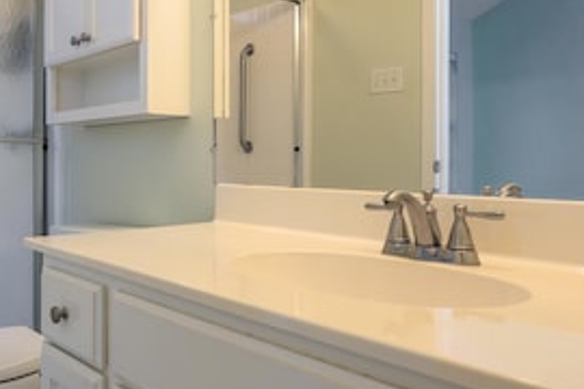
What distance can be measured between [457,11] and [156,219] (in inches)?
37.8

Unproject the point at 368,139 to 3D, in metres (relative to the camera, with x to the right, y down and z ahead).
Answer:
(0.14, -0.12, 1.21)

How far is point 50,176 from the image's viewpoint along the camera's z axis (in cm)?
205

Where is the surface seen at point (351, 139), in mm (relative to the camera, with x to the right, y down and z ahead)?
(108, -123, 1231)

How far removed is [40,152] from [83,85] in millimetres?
409

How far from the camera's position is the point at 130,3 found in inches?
53.8

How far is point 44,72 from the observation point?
1971 millimetres

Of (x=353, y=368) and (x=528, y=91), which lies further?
(x=528, y=91)

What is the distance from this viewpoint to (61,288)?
98 cm

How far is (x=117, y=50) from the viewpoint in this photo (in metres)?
1.51

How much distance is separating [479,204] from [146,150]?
3.19 feet

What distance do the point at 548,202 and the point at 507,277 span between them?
0.54ft

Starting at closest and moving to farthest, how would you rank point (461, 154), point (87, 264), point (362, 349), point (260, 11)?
point (362, 349) < point (87, 264) < point (461, 154) < point (260, 11)

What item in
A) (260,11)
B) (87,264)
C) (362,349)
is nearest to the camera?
(362,349)

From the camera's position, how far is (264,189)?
1363 millimetres

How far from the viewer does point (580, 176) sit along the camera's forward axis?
3.24 feet

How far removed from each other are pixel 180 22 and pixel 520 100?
849 millimetres

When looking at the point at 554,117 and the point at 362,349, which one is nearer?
the point at 362,349

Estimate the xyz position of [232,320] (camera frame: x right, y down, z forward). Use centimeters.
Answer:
(-8, 16, 70)

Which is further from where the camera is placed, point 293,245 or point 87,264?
point 293,245

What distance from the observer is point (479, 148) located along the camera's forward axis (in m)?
1.09

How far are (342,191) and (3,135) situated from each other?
140 cm

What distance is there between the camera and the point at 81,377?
93 centimetres
